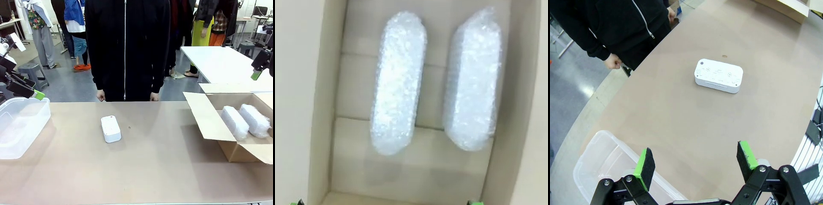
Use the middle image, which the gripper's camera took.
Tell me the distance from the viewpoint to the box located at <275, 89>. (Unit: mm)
320 millimeters or so.

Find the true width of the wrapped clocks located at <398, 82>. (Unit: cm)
About 5.5 centimeters.

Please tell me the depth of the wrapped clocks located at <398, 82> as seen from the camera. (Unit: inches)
13.2 inches or so.

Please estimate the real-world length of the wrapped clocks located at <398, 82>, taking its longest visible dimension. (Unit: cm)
Roughly 18.1 centimeters at its longest.

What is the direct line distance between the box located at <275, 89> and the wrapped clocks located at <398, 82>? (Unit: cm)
Around 14.4 centimeters, point to point.

